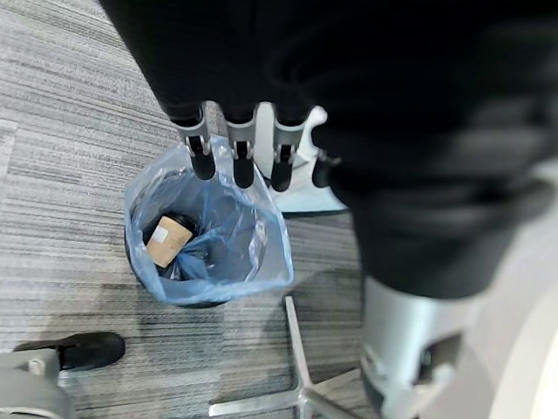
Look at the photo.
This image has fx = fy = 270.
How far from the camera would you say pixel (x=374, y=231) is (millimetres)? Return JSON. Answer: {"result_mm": 60}
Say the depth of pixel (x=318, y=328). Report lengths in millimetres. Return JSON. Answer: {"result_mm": 766}
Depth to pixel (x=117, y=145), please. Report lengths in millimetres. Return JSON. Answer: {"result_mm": 584}
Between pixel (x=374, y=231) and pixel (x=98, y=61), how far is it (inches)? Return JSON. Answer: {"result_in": 31}
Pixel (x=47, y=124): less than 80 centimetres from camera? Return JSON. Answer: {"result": true}
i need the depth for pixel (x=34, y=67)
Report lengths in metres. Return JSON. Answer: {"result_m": 0.55}
